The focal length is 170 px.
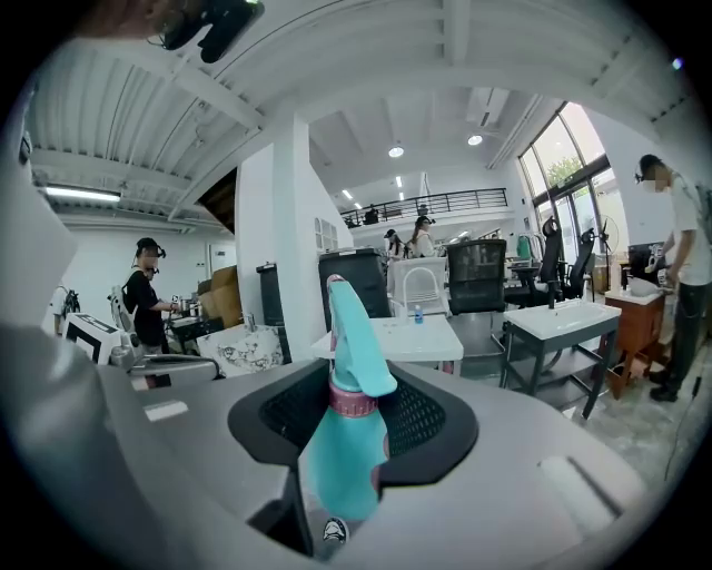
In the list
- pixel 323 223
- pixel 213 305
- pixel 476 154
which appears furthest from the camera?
pixel 476 154

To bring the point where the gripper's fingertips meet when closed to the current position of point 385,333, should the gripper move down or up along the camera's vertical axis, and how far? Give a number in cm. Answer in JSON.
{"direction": "down", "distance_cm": 25.1}

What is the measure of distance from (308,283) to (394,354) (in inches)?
30.40

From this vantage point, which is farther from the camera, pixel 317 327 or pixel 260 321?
pixel 260 321

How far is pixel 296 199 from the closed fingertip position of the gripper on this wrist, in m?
1.227

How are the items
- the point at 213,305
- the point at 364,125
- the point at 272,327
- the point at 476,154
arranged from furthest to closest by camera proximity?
the point at 476,154 → the point at 364,125 → the point at 213,305 → the point at 272,327

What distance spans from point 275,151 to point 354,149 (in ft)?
17.732

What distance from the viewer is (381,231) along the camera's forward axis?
21.519 ft

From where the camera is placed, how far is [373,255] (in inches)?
53.23

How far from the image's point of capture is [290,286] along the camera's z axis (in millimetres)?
1126

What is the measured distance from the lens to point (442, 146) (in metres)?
4.858

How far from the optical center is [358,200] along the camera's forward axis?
6948mm

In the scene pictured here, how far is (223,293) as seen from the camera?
1540mm

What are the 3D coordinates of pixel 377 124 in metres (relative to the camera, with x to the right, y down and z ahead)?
(0.622, -4.687, 3.982)

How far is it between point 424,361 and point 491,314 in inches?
54.92

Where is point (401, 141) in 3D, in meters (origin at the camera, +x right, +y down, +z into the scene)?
(1.542, -4.809, 4.819)

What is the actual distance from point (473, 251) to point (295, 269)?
4.437ft

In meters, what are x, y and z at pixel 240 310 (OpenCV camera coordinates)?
(-1.348, 0.363, 1.697)

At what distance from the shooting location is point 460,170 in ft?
17.645

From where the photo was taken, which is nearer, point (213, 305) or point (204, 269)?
point (213, 305)

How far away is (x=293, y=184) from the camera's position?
1069mm

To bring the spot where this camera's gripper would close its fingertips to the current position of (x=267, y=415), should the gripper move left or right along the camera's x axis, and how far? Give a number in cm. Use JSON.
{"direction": "left", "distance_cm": 2.7}

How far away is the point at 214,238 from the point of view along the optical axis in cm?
333.5

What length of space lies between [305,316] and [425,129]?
655.5 centimetres

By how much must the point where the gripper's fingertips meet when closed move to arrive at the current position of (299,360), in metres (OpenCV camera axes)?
(-0.422, 0.556, 1.038)

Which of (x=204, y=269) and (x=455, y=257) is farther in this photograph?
(x=204, y=269)

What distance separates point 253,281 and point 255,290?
0.340ft
